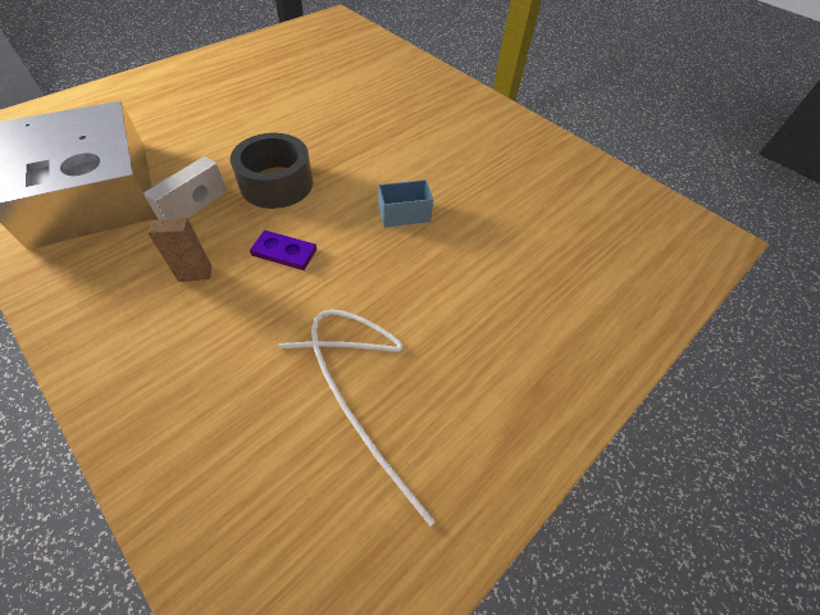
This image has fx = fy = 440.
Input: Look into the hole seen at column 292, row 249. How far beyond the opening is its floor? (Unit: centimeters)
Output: 0.5 cm
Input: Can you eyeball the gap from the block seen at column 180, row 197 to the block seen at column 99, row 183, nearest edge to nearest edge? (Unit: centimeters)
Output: 0.7 cm
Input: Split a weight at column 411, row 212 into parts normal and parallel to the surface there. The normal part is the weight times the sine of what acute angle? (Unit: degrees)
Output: 0 deg
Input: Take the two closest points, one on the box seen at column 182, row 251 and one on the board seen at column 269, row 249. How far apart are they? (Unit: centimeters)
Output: 4.8 cm
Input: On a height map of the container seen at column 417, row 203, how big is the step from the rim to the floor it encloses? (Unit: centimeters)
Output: 3.8 cm
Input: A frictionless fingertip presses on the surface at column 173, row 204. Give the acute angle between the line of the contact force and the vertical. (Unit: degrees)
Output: 90 deg
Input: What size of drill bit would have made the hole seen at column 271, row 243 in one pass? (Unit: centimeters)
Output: 1.9 cm
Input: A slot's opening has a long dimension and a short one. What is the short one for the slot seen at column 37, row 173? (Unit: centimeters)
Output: 2.4 cm
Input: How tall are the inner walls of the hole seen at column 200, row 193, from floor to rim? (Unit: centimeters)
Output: 1.4 cm
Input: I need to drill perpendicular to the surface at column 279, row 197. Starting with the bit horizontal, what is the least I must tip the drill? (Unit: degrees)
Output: 0 deg
